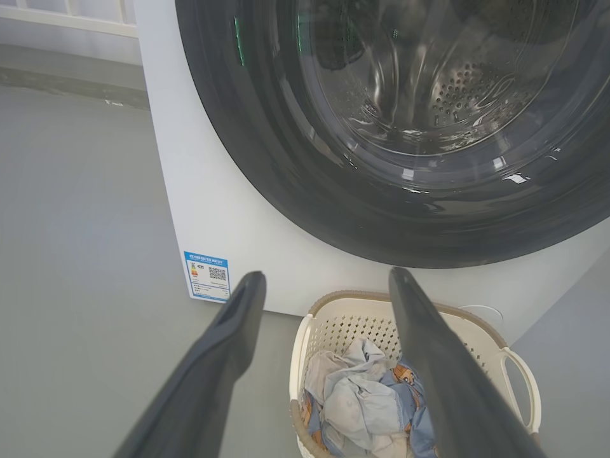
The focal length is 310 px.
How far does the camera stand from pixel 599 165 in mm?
269

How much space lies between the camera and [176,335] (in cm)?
52.5

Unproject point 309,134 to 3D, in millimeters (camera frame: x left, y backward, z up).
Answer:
(-4, -324, 98)

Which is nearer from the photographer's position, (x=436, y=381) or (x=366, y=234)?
(x=436, y=381)

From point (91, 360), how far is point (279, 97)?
1.525 feet

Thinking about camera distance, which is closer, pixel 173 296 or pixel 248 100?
pixel 248 100

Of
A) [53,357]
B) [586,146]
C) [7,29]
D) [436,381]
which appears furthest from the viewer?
[7,29]

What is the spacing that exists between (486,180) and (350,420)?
1.122 ft

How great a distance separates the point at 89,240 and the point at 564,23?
812 millimetres

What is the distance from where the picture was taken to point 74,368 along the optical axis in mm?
471

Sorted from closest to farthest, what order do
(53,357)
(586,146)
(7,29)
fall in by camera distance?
(586,146), (53,357), (7,29)

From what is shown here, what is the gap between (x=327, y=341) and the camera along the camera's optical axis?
0.489 meters

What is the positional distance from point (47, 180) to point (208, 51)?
761mm

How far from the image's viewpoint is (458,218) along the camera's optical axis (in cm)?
34.3

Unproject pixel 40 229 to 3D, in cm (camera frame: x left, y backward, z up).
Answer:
(53.8, -67.0, 0.0)

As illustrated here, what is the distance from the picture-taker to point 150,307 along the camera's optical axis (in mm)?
559

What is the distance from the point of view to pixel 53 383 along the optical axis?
45.3 cm

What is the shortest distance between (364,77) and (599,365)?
0.705m

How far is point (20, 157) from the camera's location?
851 millimetres

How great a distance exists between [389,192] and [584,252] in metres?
0.277

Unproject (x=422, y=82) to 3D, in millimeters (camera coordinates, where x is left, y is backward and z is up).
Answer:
(-125, -319, 156)

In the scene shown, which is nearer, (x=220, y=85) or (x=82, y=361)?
(x=220, y=85)

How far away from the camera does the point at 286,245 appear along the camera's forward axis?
442 millimetres
